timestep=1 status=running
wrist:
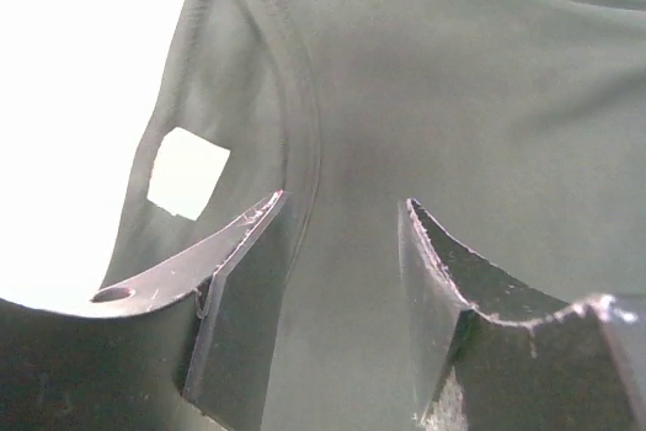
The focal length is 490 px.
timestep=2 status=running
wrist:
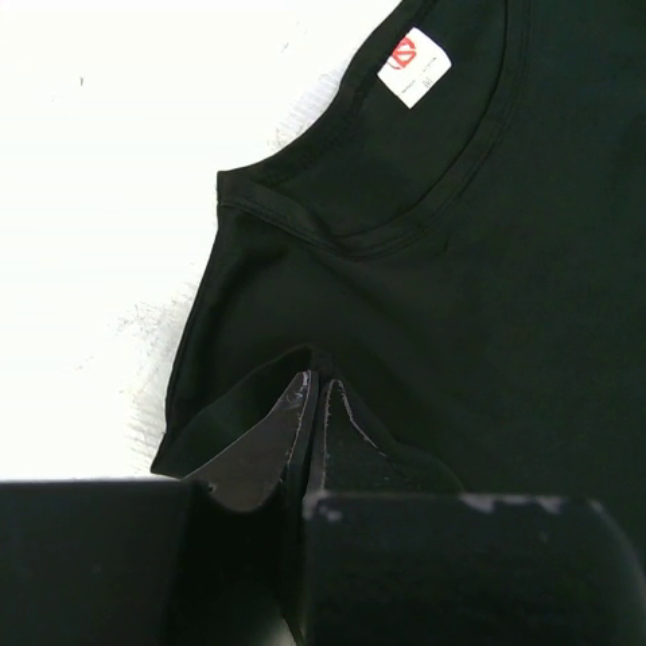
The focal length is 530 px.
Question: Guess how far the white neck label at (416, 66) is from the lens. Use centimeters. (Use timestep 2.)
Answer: 24.2 cm.

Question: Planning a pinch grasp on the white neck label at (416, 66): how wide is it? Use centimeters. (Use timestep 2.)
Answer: 3.0 cm.

